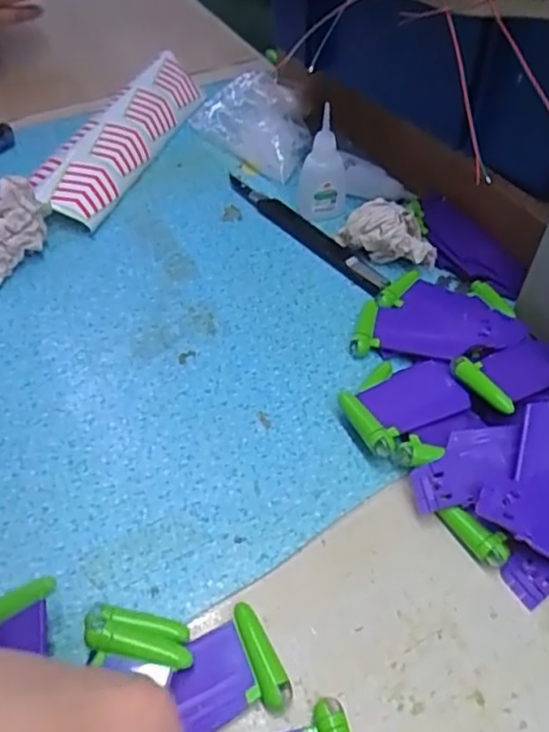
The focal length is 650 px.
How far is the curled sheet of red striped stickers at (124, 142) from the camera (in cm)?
53.0
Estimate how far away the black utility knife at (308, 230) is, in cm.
46.5
